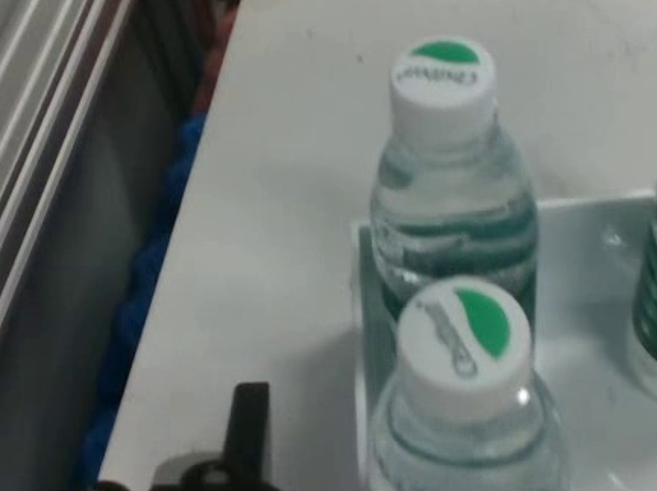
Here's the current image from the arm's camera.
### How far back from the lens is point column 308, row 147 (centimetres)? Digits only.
52.8

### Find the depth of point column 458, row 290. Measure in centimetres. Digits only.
23.7

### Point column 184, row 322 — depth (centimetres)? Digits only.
46.6

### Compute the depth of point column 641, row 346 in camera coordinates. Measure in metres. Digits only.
0.385

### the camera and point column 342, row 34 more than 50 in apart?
No

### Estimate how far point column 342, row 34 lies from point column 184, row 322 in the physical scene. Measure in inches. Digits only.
8.9

